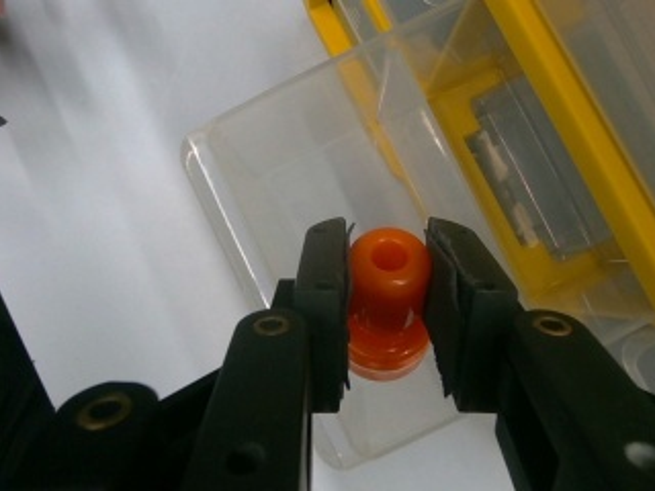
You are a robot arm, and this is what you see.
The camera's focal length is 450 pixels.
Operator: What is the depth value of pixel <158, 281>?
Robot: 336 millimetres
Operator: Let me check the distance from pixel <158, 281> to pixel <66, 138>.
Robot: 130 millimetres
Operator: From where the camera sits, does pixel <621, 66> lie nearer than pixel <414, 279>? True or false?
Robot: false
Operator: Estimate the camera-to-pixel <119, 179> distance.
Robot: 342 millimetres
